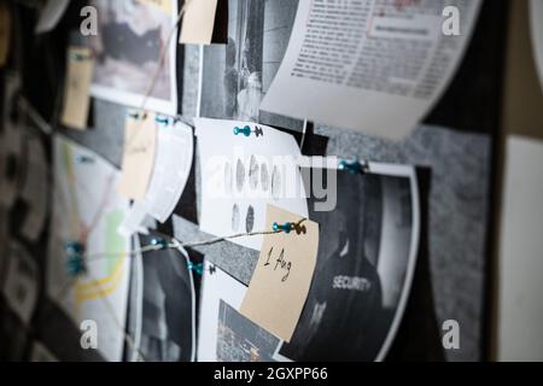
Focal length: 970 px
Okay, and how long is the pinned paper at (282, 275) in cm? ~9 centimeters
What's the z-distance of the pinned paper at (282, 275) from the camera in cm? ~75 centimeters
